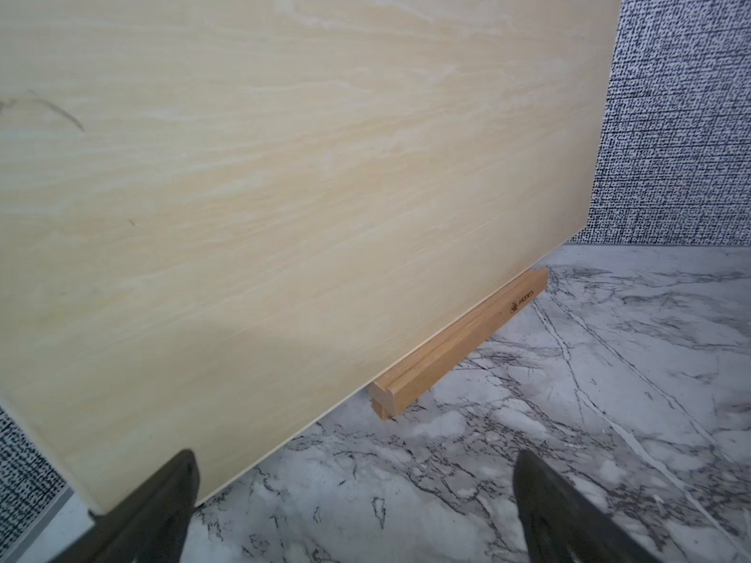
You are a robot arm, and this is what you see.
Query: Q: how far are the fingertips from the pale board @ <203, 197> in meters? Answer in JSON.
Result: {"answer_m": 0.10}
